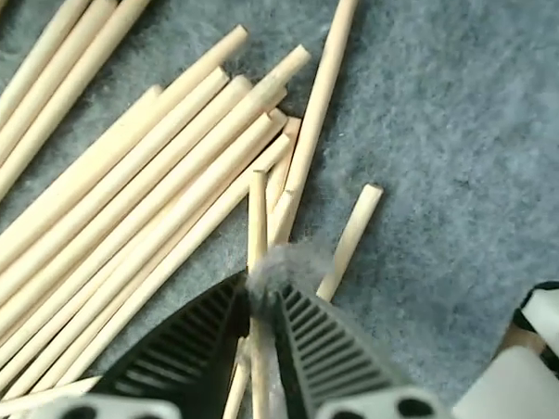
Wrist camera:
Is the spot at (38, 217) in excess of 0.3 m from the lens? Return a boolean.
false

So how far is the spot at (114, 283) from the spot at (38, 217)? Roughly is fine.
0.03 m

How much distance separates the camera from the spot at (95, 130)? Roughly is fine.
0.13 m

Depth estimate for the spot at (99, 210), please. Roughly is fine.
0.14 m

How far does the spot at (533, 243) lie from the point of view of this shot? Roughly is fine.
0.13 m

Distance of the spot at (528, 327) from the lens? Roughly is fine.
0.14 m

